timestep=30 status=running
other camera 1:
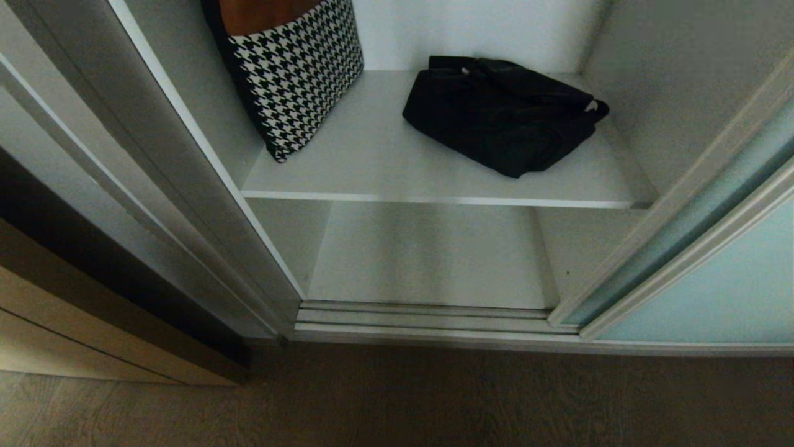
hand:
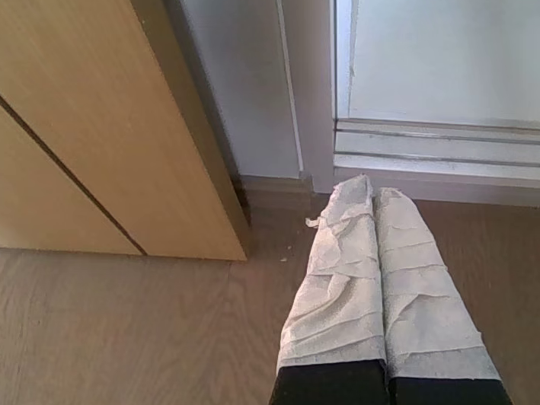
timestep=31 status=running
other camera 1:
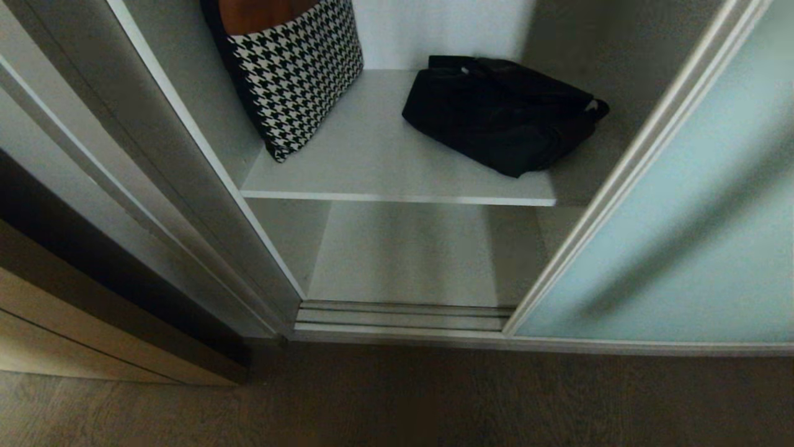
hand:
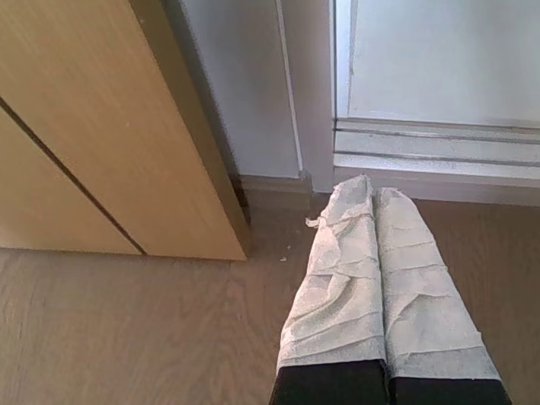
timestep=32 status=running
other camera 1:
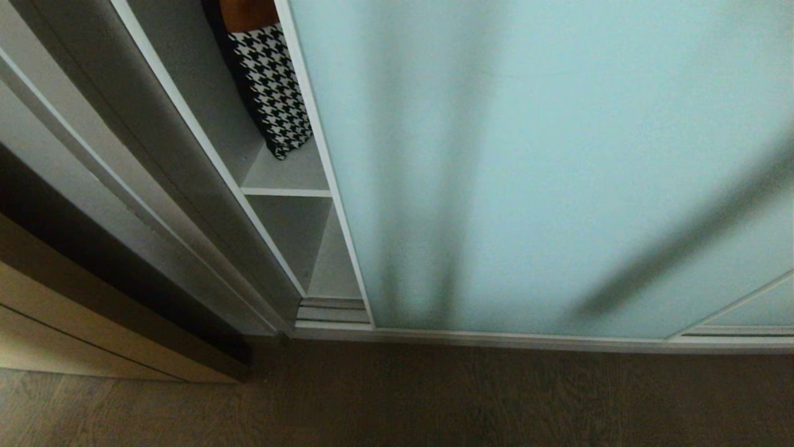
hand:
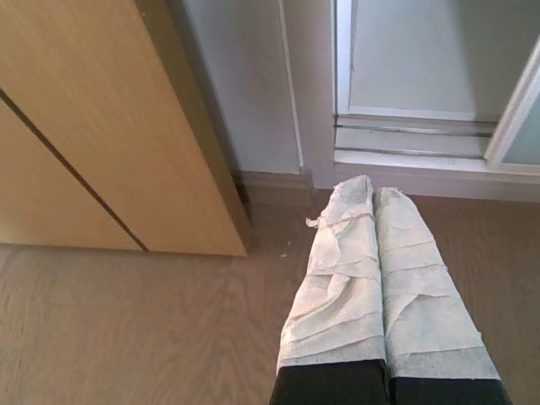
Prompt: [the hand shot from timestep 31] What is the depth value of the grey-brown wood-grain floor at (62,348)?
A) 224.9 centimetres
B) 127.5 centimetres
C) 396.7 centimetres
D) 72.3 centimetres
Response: D

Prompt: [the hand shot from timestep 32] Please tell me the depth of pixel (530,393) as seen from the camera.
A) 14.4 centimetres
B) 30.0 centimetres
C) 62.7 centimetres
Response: C

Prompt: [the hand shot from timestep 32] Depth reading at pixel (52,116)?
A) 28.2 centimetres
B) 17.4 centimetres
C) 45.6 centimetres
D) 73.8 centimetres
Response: C

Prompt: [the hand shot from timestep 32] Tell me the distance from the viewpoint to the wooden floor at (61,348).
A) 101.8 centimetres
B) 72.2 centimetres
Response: B

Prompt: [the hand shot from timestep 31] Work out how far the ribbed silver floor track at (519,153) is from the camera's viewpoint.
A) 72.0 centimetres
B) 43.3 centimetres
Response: A

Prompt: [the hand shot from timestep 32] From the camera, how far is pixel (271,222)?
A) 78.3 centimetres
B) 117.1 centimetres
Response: A

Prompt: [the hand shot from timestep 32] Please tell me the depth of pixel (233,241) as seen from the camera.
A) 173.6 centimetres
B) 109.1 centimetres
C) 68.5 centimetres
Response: C

